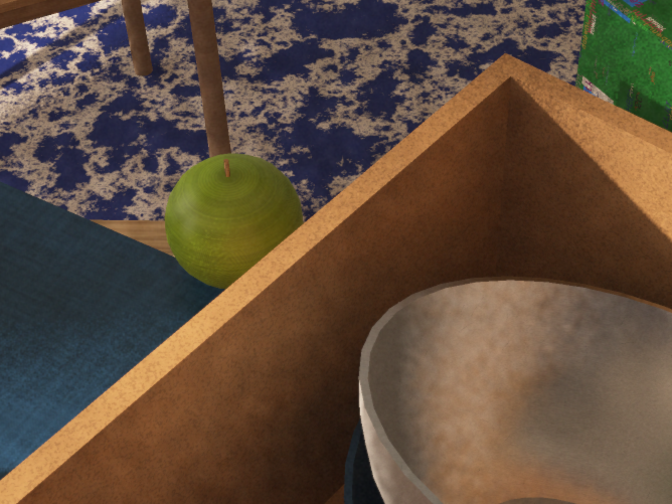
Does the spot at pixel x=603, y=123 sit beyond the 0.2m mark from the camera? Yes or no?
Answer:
Yes.
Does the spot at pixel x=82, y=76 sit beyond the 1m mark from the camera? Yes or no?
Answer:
Yes.
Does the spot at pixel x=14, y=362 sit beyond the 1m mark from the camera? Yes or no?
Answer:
No.
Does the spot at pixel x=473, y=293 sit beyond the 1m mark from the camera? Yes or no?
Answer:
No.
